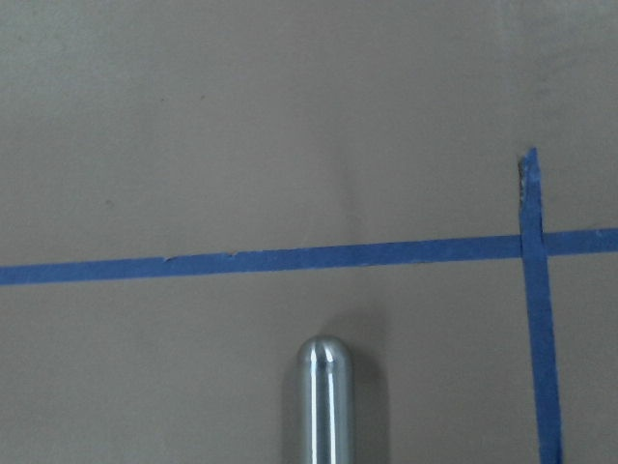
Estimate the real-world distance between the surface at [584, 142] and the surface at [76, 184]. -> ~23.6 cm
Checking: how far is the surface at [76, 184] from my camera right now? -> 22.6 cm or so.
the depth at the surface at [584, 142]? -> The depth is 18.9 cm.
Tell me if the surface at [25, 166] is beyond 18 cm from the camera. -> yes
